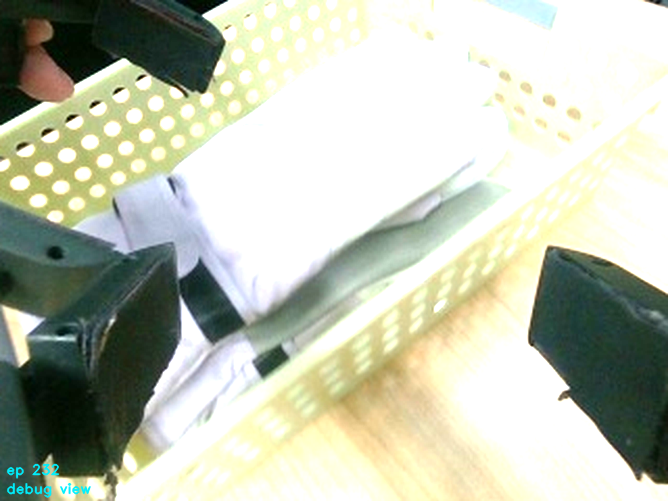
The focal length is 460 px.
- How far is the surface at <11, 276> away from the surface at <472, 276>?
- Around 0.174 m.
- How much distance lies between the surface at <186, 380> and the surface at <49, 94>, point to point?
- Around 0.123 m.
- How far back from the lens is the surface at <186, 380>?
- Around 0.193 m.
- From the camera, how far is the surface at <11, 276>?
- Around 0.089 m.
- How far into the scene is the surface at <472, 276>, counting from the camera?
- Around 0.207 m.
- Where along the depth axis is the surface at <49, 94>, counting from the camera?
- Around 0.149 m.
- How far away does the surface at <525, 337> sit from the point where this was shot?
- Around 0.218 m.
